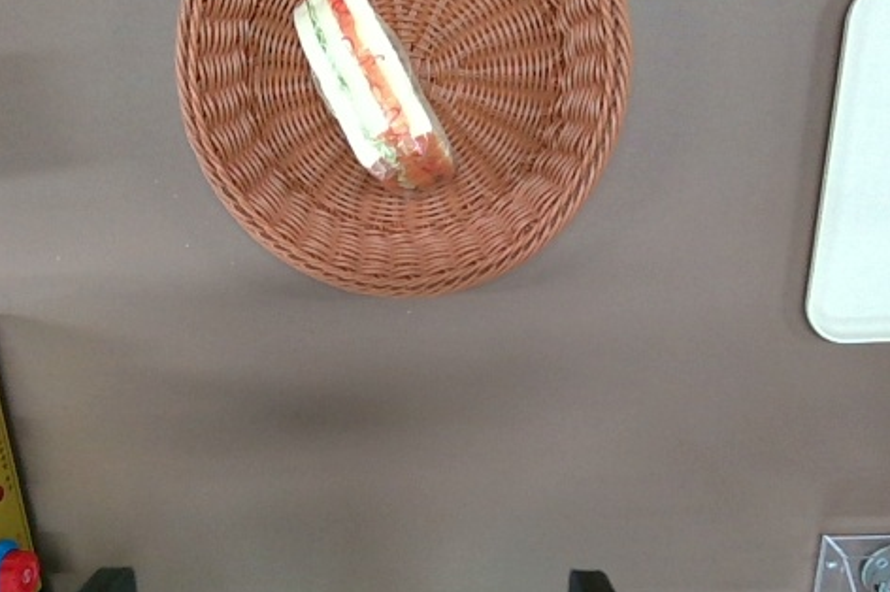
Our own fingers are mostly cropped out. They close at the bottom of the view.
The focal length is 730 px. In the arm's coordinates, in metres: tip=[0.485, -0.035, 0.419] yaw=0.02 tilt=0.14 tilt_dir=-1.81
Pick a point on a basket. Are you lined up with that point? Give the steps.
Basket: at (521, 168)
Going straight down, the gripper lands at: (411, 263)
Error right in the picture ≈ 0.078 m
Error up in the picture ≈ 0.065 m
Picture right, in the arm's axes = (cos(yaw), sin(yaw)) = (cos(0.02), sin(0.02)) = (1.000, 0.020)
Picture up, in the arm's axes = (-sin(yaw), cos(yaw)) = (-0.020, 1.000)
Move = error right · picture right + error up · picture up = 0.078 · (1.000, 0.020) + 0.065 · (-0.020, 1.000) = (0.077, 0.067) m
New position = tip + move = (0.485, -0.035) + (0.077, 0.067) = (0.562, 0.032) m
Length of the move = √(0.077² + 0.067²) = 0.102 m
Lined up (within 0.02 m)? 0.102 ≥ 0.02, so no
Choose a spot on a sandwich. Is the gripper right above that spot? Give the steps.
Sandwich: at (372, 83)
Going straight down, the gripper lands at: (411, 263)
Error right in the picture ≈ -0.021 m
Error up in the picture ≈ 0.119 m
Picture right, in the arm's axes = (cos(yaw), sin(yaw)) = (cos(0.02), sin(0.02)) = (1.000, 0.020)
Picture up, in the arm's axes = (-sin(yaw), cos(yaw)) = (-0.020, 1.000)
Move = error right · picture right + error up · picture up = -0.021 · (1.000, 0.020) + 0.119 · (-0.020, 1.000) = (-0.023, 0.119) m
New position = tip + move = (0.485, -0.035) + (-0.023, 0.119) = (0.462, 0.084) m
Length of the move = √((-0.023)² + 0.119²) = 0.121 m
Lined up (within 0.02 m)? 0.121 ≥ 0.02, so no
